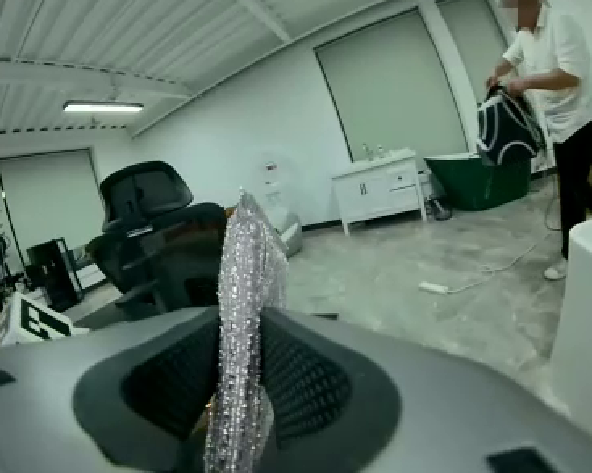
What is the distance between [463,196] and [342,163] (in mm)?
1570

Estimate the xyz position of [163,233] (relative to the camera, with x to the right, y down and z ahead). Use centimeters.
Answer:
(-40.7, 0.1, 68.9)

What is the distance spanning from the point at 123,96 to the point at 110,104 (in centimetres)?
57.1

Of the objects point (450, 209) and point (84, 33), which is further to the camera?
point (450, 209)

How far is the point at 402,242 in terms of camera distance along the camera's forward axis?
242.8 centimetres

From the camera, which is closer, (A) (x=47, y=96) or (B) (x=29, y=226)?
(A) (x=47, y=96)

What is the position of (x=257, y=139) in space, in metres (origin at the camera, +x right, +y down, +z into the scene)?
(-0.570, -1.484, 3.512)

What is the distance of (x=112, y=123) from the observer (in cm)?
345.5

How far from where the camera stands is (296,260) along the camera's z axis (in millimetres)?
2786

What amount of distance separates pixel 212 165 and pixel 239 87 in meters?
1.389

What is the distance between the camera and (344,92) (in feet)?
9.981

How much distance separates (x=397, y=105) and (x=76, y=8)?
3.741m

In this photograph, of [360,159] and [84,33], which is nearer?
[84,33]

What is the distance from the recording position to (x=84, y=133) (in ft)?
10.383

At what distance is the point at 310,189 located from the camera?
3.540m

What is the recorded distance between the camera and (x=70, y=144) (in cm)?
294.5

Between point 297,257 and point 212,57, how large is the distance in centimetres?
306.2

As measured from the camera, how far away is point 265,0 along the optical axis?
6.396ft

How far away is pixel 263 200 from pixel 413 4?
351.8 centimetres

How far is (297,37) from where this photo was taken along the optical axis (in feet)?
8.790

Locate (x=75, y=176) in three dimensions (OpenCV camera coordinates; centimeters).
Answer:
(-397.5, -94.3, 321.4)

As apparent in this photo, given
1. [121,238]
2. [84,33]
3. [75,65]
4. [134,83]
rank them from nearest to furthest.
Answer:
[121,238], [84,33], [75,65], [134,83]

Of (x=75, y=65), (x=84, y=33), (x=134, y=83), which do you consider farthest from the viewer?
(x=134, y=83)
